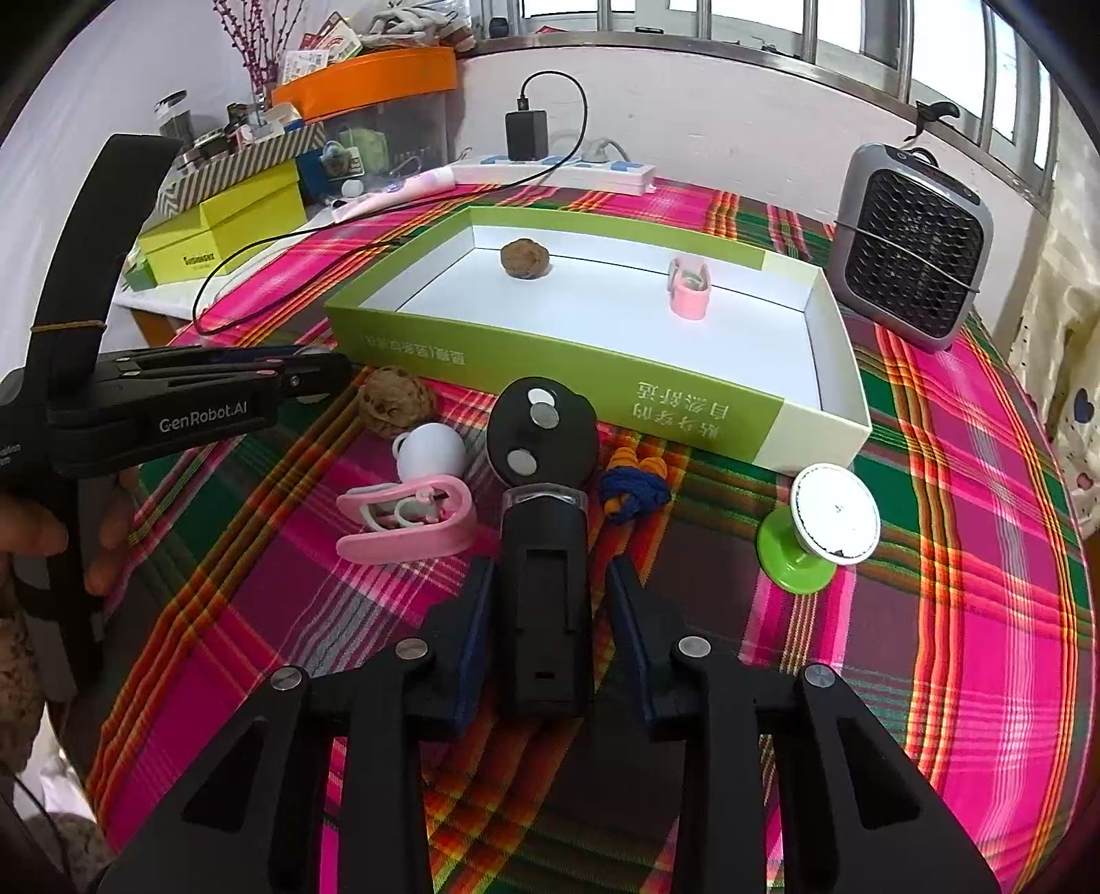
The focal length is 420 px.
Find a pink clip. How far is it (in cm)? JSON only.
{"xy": [433, 526], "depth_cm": 12.2}
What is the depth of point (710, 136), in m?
0.408
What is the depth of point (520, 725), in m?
0.100
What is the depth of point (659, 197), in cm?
38.5
